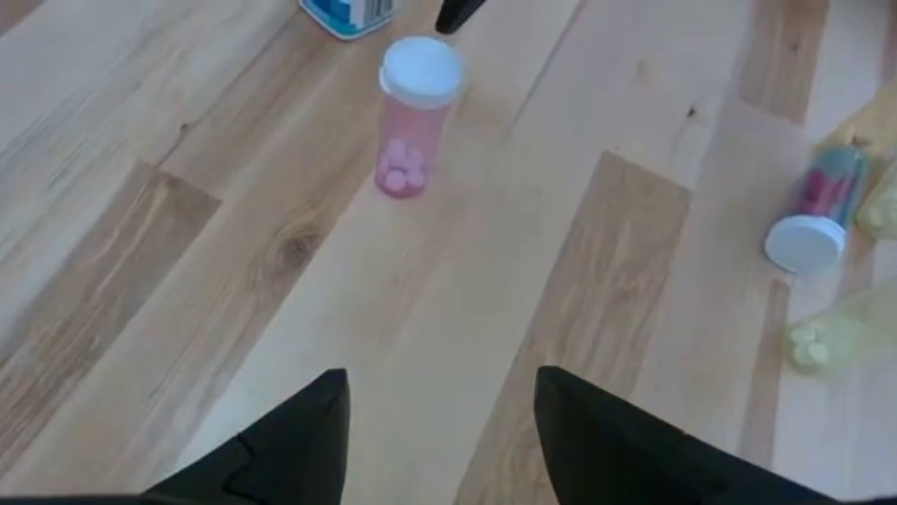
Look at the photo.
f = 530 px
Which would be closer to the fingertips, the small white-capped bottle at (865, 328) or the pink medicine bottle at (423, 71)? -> The pink medicine bottle
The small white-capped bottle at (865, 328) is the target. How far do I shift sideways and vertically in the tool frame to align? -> Right: 0.192 m, down: 0.033 m
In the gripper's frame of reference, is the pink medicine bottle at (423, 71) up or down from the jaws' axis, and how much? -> Up: 0.066 m
